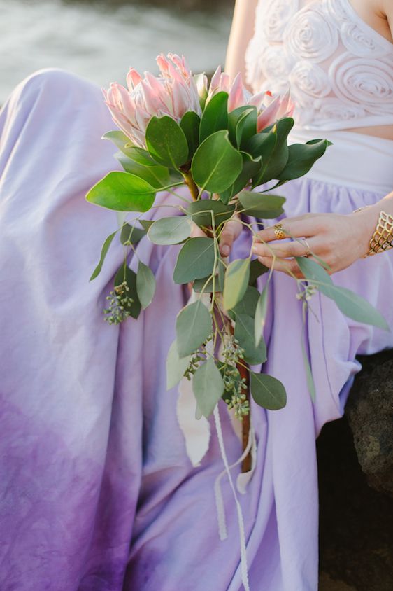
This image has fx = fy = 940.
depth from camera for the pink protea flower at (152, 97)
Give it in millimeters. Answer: 1203 millimeters from the camera.
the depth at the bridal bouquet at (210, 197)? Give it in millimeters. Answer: 1312 millimeters, roughly.
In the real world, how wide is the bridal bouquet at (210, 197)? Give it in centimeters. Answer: Around 31.2 centimeters, I'd say.
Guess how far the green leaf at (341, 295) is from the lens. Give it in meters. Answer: Maybe 1.105 meters.
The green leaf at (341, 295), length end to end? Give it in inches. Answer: Estimated 5.4 inches.
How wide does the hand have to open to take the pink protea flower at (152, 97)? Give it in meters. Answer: 0.117 meters or so.
